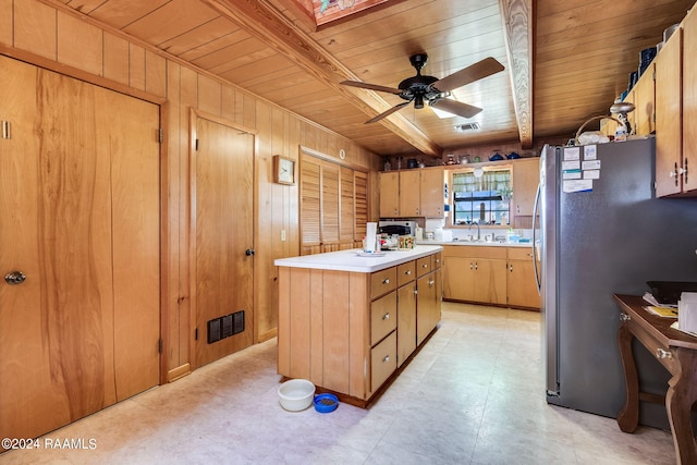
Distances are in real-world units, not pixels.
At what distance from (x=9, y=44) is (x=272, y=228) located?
7.12 feet

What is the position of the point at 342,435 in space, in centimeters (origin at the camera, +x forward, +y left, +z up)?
(179, 3, -113)

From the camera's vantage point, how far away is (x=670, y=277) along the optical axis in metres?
1.83

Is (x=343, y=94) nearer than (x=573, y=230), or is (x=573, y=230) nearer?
(x=573, y=230)

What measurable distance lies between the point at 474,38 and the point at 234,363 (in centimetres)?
310

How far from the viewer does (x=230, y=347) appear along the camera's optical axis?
9.53ft

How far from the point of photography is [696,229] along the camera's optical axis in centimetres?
178

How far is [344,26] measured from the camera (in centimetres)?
209

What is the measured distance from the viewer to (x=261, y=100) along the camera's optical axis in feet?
10.6

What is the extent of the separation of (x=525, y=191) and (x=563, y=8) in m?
3.18

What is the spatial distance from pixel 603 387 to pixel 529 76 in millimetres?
2254

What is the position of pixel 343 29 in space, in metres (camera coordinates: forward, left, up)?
(2.12, 0.03, 1.34)

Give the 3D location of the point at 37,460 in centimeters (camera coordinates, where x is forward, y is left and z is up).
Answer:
(160, 155, -113)

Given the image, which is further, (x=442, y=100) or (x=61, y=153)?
(x=442, y=100)

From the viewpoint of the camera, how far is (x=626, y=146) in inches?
74.9

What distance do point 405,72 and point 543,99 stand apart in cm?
164

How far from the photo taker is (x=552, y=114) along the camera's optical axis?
148 inches

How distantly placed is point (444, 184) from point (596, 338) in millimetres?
3599

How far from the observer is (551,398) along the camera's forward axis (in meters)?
2.09

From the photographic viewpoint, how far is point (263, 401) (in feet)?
6.98
